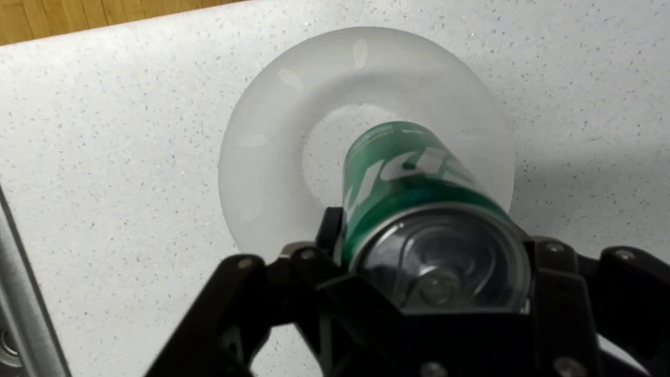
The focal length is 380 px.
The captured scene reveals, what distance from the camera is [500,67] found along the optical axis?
331 mm

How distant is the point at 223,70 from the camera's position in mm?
331

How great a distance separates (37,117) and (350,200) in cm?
33.9

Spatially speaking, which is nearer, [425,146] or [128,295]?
[425,146]

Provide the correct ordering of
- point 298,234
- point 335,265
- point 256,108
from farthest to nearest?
point 298,234 → point 256,108 → point 335,265

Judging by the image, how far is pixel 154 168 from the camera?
0.35 meters

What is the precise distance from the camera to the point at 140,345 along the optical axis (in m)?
0.39

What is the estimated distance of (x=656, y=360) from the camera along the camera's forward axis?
0.11 meters

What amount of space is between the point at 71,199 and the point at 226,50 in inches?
7.93

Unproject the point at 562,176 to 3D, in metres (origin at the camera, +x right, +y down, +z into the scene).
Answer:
(0.205, -0.011, 0.351)

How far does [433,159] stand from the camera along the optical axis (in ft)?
0.49

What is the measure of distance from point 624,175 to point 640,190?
0.02 meters

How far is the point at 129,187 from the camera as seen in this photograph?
1.165 feet

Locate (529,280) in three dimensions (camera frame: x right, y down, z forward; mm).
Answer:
(65, 31, 131)

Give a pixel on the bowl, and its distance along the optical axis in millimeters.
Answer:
(267, 157), 307 millimeters

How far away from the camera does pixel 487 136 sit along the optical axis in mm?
282

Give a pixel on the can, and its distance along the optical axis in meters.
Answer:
[402, 167], 0.144 meters

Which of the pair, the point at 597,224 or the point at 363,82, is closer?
the point at 363,82

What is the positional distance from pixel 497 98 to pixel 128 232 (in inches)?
14.20
